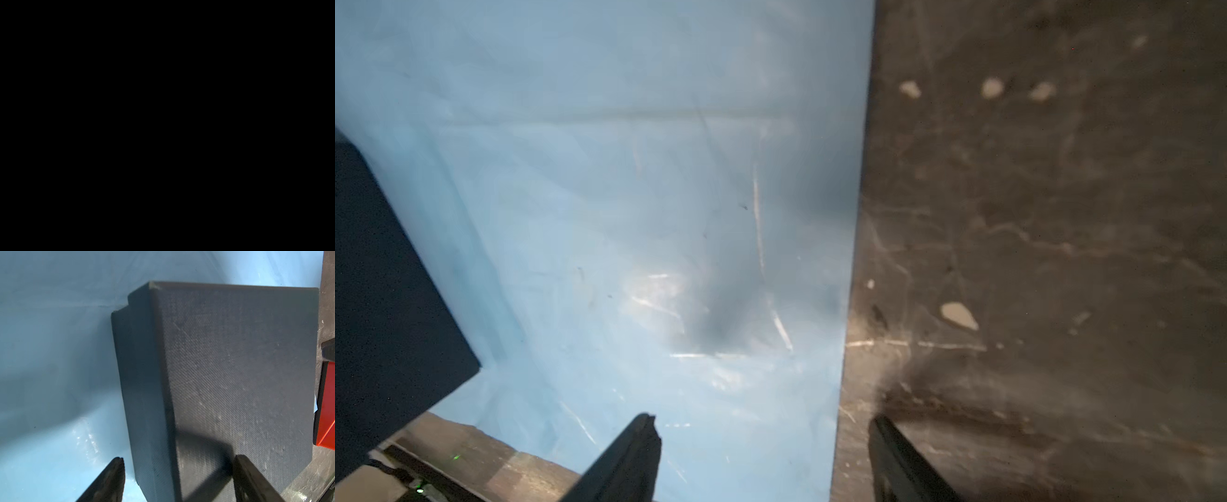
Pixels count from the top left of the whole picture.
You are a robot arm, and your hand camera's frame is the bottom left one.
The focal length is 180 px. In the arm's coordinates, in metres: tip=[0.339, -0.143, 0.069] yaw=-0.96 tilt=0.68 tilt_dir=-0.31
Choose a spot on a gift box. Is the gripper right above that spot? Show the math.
Gift box: pixel (228, 370)
Going straight down, the gripper lands at: (179, 469)
Error right in the picture ≈ 0.018 m
Error up in the picture ≈ 0.050 m
Picture right, in the arm's axes = (cos(yaw), sin(yaw)) = (cos(-0.96), sin(-0.96)) = (0.574, -0.819)
Picture up, in the arm's axes = (-sin(yaw), cos(yaw)) = (0.819, 0.574)
Move = error right × picture right + error up × picture up = 0.018 × (0.574, -0.819) + 0.050 × (0.819, 0.574) = (0.051, 0.014) m
Target = tip + move = (0.339, -0.143) + (0.051, 0.014) = (0.390, -0.129) m
Length of the move = √(0.051² + 0.014²) = 0.053 m
Lined up (within 0.02 m)? 0.053 ≥ 0.02, so no
